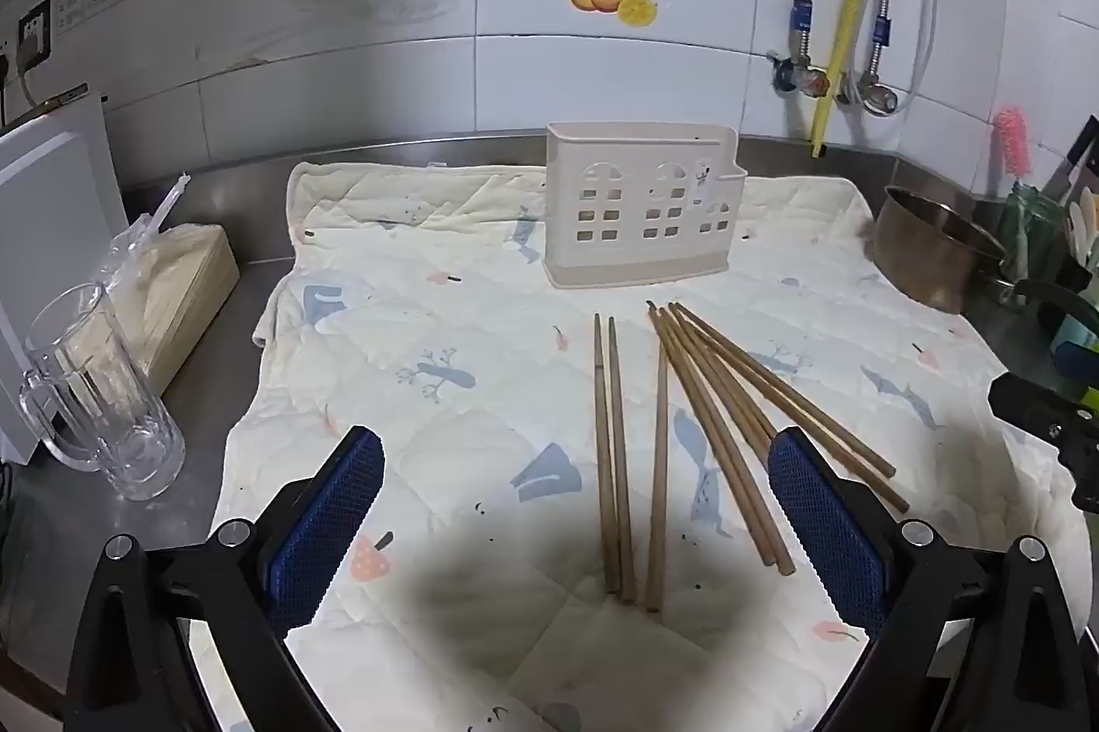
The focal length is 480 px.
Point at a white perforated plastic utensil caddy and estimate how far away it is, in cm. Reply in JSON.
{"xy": [642, 200], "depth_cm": 41.2}
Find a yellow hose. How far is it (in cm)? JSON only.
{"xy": [852, 1], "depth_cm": 44.5}
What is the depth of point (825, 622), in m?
0.181
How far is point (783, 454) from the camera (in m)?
0.100
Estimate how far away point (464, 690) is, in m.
0.156
